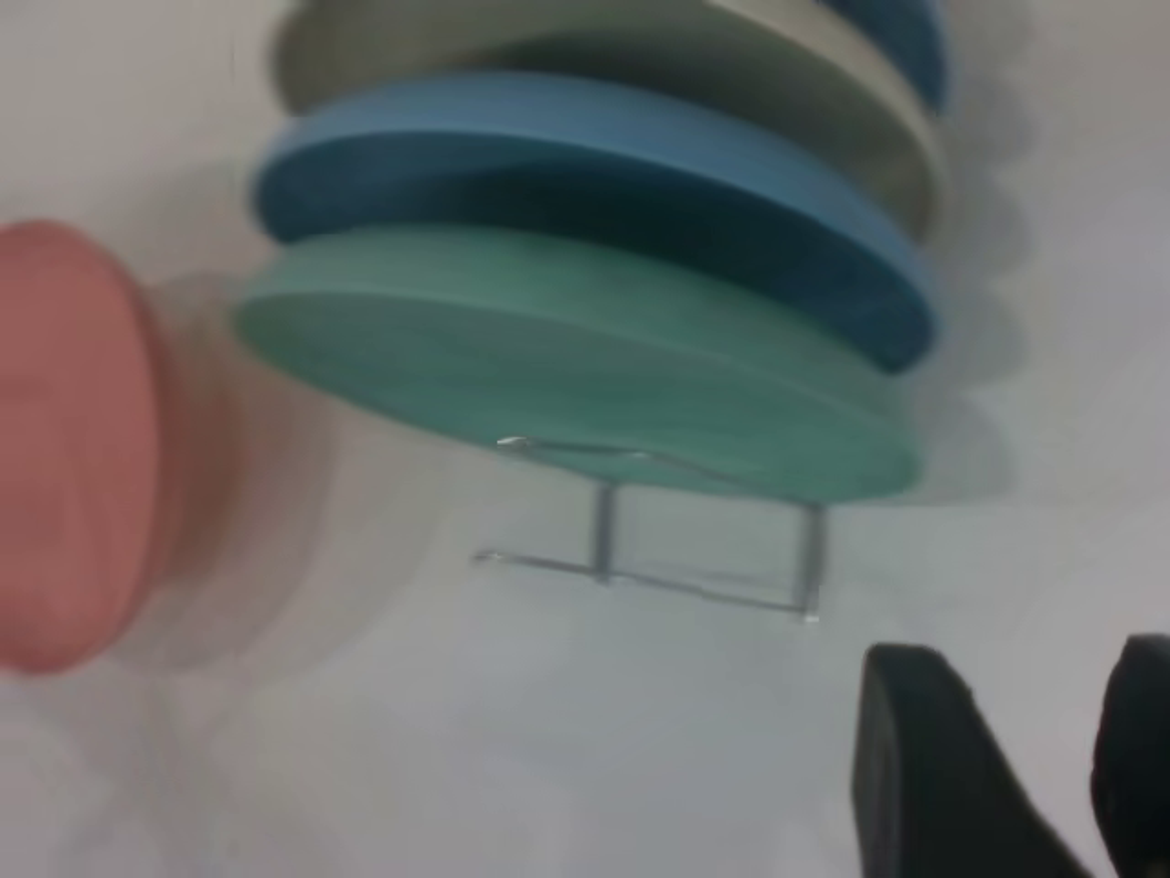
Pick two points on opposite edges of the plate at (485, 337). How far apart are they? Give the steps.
Actual size ~ 16.8 cm
Edges: (267, 271), (916, 449)
Size in pixels = sqrt((916 - 267)**2 + (449 - 271)**2) = 673 px
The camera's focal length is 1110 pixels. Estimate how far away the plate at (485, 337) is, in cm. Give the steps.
Depth = focal length * actual size / size in pixels = 1110 * 16.8 / 673 = 27.7 cm
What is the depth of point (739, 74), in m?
0.266
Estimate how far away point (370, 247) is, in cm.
25.6
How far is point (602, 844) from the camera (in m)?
0.415
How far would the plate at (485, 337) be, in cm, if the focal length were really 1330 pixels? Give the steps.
Depth = focal length * actual size / size in pixels = 1330 * 16.8 / 673 = 33.2 cm
